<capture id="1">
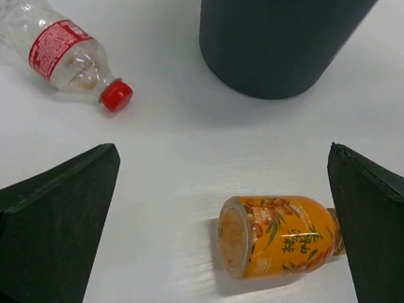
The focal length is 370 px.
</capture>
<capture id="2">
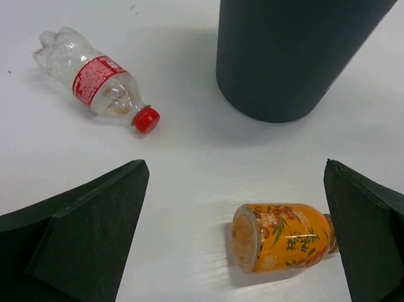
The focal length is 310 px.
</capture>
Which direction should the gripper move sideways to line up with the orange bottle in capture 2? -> right
